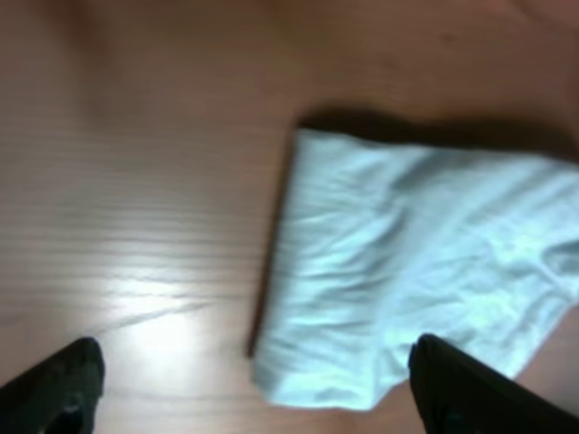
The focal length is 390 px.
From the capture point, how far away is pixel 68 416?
77 millimetres

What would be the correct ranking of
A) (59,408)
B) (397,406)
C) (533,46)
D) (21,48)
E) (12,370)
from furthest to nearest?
(397,406) → (533,46) → (12,370) → (21,48) → (59,408)

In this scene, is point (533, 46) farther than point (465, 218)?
Yes

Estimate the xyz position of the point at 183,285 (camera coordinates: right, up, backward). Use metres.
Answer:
(-0.061, -0.039, -0.221)

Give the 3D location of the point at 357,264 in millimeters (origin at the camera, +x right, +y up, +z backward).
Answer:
(35, -25, -209)

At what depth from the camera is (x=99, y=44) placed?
16.4 cm

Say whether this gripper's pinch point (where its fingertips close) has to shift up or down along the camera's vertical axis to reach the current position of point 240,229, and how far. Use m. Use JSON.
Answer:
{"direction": "up", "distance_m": 0.027}

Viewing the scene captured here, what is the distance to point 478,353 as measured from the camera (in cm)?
27.1

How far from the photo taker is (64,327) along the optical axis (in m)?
0.20

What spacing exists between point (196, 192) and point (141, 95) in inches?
2.16

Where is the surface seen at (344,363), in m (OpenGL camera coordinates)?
(0.030, -0.081, -0.219)

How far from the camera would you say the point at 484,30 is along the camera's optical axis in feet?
0.78

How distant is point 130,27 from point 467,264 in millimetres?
220

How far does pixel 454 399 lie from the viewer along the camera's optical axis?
0.08 metres

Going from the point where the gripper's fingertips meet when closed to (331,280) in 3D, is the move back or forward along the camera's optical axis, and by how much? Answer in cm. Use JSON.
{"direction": "forward", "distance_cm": 11.3}

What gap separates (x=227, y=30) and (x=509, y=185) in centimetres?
17.4

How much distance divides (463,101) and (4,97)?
0.25m

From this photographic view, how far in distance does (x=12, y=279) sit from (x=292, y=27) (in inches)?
7.40

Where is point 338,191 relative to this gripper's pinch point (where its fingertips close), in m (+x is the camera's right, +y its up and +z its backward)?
(0.033, 0.047, -0.107)

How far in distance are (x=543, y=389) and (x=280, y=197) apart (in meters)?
0.38

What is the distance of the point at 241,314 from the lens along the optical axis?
0.24 m

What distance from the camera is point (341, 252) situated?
206 mm

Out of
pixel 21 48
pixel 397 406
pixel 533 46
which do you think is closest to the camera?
pixel 21 48

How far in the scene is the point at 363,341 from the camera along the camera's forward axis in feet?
0.71

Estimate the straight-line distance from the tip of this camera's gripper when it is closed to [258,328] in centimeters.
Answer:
16.3

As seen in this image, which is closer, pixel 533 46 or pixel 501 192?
pixel 501 192

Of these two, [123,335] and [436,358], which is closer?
[436,358]
